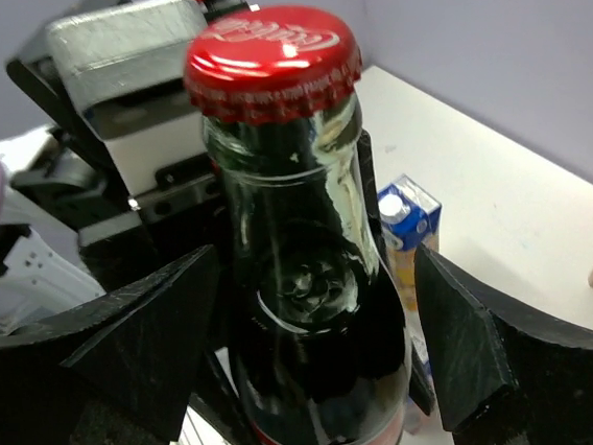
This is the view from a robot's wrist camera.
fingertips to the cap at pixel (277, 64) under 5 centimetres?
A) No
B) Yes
A

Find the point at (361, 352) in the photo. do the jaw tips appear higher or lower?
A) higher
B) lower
A

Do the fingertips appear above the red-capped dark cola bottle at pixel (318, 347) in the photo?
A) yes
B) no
A

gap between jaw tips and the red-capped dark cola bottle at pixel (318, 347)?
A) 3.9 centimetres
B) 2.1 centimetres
A

